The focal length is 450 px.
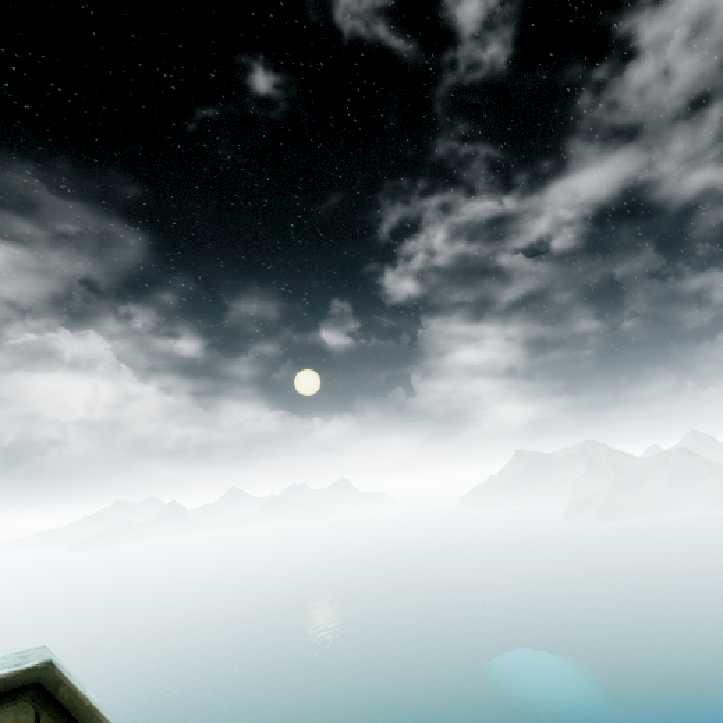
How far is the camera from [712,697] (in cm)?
7109

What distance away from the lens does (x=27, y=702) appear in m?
4.58

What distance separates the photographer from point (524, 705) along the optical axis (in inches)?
2816

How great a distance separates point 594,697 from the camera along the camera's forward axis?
228 ft

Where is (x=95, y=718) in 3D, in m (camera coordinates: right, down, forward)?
(-2.81, 3.88, 4.75)

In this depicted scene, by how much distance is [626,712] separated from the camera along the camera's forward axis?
2597 inches

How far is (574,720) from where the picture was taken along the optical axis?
66.3 metres

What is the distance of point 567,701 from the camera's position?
6931 centimetres

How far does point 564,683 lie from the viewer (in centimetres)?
7346

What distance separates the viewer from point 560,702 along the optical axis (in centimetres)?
6943

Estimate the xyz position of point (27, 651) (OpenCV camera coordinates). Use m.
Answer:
(-3.76, 3.37, 5.16)
